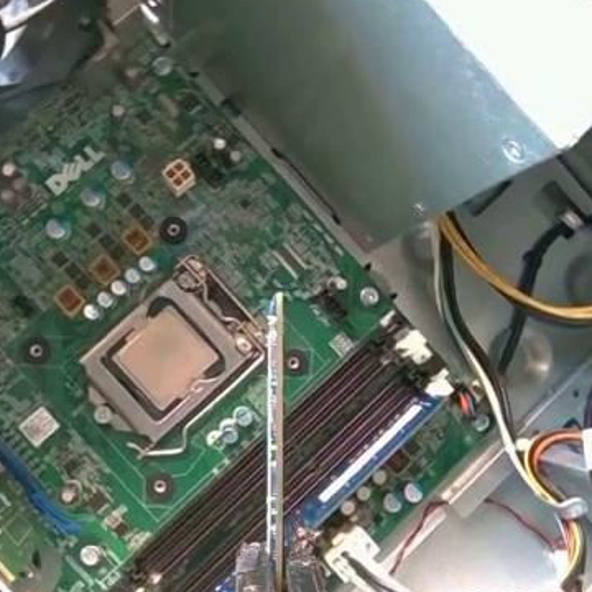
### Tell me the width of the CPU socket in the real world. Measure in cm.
6.7 cm

